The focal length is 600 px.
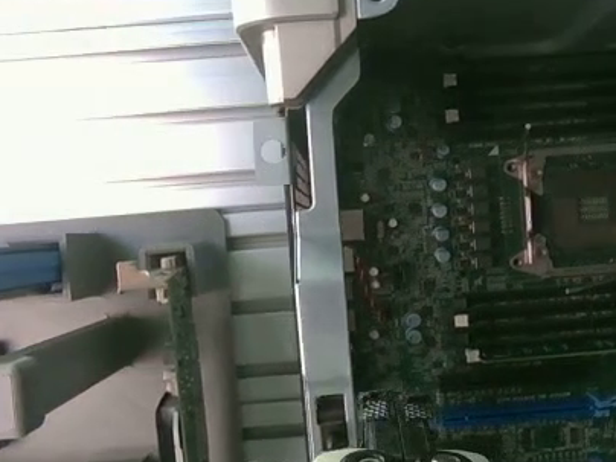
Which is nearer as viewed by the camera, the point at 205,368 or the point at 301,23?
the point at 301,23

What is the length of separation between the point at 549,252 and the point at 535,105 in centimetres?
8.6

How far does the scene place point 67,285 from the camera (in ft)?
1.111

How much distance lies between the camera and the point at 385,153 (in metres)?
0.350

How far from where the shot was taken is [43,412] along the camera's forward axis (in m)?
0.252

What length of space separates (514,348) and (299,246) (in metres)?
0.187

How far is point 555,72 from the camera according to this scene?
34.1 centimetres

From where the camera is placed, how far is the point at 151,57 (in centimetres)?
38.0

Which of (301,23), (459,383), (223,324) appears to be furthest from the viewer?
(223,324)

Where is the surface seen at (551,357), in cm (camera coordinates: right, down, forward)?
(14.3, 7.5, 34.1)

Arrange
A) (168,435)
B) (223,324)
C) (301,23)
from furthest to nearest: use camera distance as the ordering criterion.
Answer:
(223,324), (168,435), (301,23)

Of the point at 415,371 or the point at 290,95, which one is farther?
the point at 415,371

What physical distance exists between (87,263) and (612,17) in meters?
0.314

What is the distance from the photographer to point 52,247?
0.336m

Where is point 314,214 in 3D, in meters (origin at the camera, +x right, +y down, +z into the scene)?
(0.003, -0.006, 0.219)

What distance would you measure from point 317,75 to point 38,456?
0.309 meters

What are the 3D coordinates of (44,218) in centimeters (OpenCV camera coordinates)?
(-16.2, -0.7, 38.7)

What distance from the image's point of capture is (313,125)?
8.61 inches

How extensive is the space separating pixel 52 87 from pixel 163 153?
0.080 metres

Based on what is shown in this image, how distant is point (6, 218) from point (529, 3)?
0.326 meters

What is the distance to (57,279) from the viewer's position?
33.6cm

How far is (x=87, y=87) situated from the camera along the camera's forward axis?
38.4 centimetres

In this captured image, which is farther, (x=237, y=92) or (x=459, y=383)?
(x=237, y=92)
